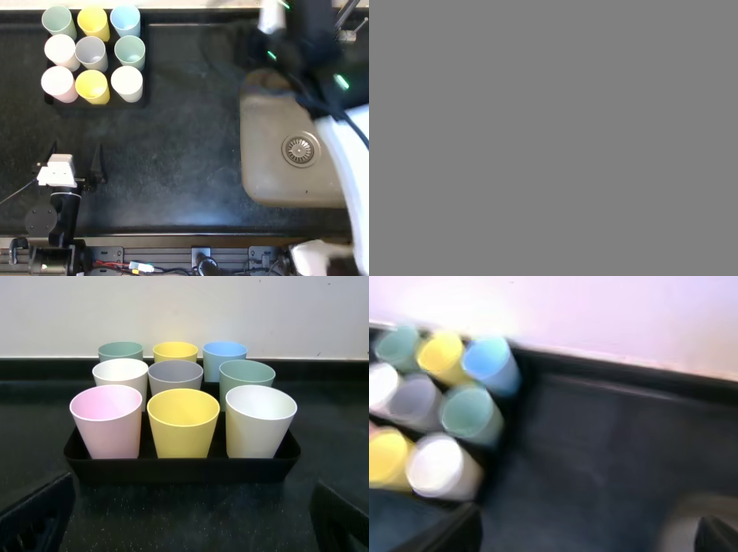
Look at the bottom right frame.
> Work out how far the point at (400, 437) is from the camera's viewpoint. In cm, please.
43.8
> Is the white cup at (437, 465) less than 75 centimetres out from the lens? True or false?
true
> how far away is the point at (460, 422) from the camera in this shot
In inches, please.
17.3
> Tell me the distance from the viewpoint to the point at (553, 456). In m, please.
0.456
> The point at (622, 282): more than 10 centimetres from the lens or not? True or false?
true
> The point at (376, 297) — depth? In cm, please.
54.1
